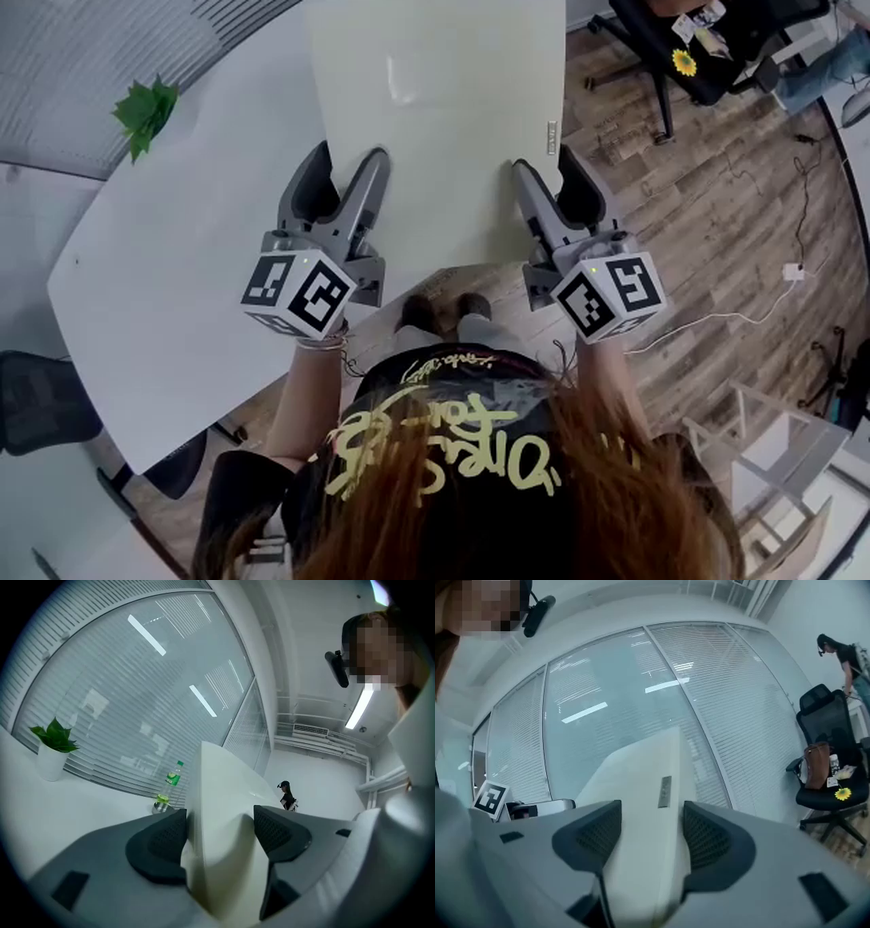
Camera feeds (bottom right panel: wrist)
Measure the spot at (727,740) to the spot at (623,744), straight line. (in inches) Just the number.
25.4
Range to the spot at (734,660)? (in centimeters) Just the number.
77.7
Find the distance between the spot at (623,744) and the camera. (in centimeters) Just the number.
70.3
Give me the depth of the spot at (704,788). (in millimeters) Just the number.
661
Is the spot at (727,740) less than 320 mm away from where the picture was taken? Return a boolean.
false
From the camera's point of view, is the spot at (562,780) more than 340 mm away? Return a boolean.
true
